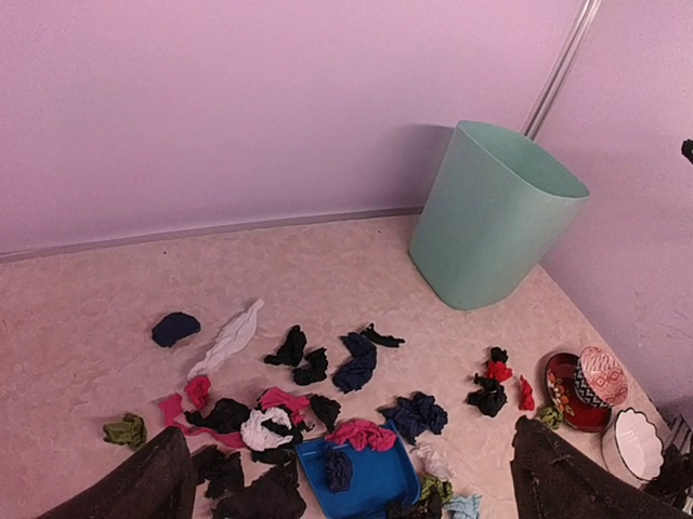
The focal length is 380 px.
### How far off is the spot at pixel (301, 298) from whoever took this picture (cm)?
That's 55.5 centimetres.

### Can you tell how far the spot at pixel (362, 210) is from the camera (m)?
Estimated at 0.778 metres.

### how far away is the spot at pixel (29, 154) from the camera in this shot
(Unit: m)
Maybe 0.376 metres.

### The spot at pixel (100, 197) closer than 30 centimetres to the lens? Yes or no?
no

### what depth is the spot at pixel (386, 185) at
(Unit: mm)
It's roughly 765 millimetres from the lens.

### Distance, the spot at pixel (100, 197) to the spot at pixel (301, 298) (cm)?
Around 34.5 centimetres.

